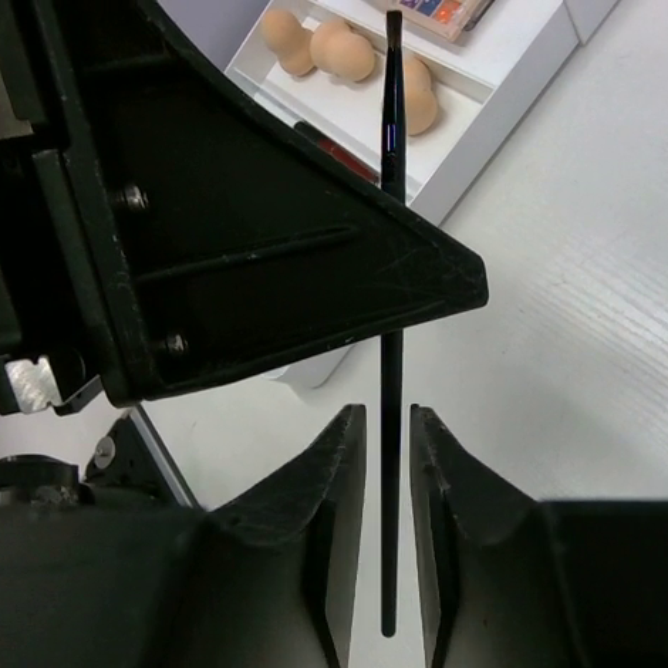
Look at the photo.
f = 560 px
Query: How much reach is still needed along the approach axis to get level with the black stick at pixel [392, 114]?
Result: ~1.6in
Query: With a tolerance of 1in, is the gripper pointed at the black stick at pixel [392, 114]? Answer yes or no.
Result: no
